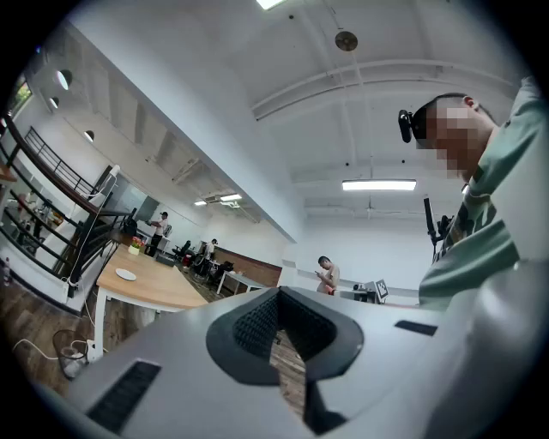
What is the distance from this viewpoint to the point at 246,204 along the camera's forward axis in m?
4.999

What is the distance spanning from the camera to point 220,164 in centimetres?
154.4

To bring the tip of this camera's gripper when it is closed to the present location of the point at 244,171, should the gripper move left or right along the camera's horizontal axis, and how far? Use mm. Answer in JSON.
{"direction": "left", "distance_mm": 521}

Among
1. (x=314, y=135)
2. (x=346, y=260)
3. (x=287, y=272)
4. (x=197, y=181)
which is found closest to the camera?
(x=314, y=135)

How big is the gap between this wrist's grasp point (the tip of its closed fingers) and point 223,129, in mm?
2127

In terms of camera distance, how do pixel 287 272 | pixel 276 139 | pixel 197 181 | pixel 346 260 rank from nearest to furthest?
1. pixel 276 139
2. pixel 346 260
3. pixel 287 272
4. pixel 197 181

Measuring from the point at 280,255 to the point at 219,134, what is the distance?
3382 mm

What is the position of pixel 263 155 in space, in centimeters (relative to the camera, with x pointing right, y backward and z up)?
(-24.9, -225.4, 125.6)

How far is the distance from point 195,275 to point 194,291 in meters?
4.268

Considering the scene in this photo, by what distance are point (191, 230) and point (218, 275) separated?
398.0cm

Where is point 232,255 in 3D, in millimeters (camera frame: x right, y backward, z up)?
(-1761, -4927, -1301)

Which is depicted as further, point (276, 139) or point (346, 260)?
point (346, 260)

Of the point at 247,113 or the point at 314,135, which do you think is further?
the point at 314,135

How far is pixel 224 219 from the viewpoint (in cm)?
643.4

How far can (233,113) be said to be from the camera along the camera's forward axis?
162.3 centimetres

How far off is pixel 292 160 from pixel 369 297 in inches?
115.56

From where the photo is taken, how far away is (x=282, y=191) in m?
2.796

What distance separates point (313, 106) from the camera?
5.087 feet

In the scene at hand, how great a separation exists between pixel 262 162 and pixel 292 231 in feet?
5.795

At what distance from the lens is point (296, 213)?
132.34 inches

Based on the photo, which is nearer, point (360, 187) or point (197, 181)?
point (360, 187)

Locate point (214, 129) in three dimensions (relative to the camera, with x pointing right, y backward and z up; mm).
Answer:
(-837, -1424, 1251)

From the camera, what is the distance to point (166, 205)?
5287 millimetres

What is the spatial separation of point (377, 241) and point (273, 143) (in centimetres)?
323.7

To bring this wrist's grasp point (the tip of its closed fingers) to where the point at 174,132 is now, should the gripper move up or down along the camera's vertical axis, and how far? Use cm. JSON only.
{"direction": "up", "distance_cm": 111.9}

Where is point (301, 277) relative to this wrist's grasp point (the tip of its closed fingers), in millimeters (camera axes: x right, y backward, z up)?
(631, -3096, -1385)

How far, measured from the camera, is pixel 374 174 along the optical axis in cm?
220.1
